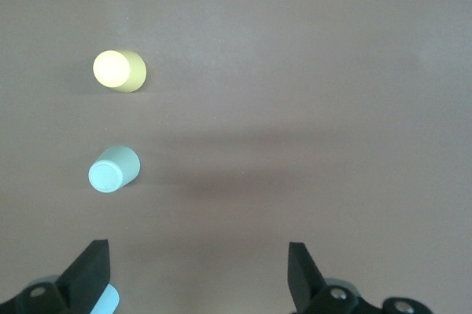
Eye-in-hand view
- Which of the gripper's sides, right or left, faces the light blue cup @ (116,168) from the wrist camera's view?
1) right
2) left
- 2)
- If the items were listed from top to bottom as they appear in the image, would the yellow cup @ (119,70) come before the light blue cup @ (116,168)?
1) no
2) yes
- 2)
